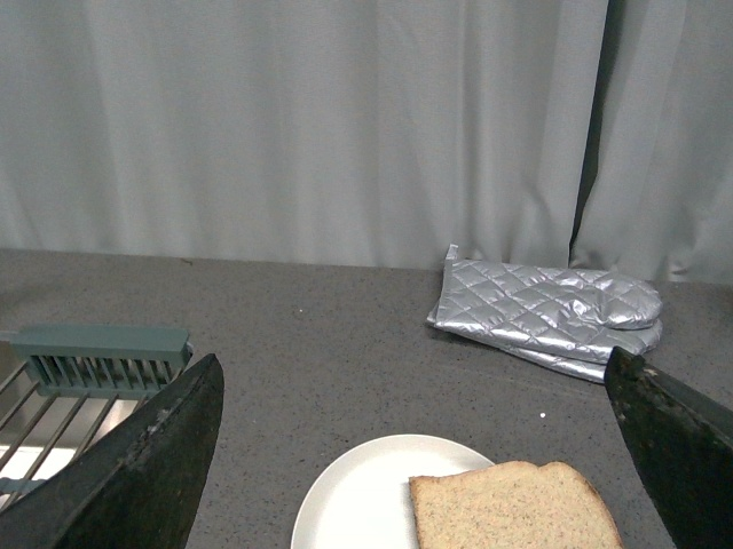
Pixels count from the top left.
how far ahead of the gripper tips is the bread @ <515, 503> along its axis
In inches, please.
5.2 inches more.
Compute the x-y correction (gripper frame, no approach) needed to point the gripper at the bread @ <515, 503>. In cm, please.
Go 10.3 centimeters right and 24.3 centimeters down.
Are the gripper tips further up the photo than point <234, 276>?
No.
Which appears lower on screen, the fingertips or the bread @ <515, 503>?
The bread @ <515, 503> is lower in the shot.
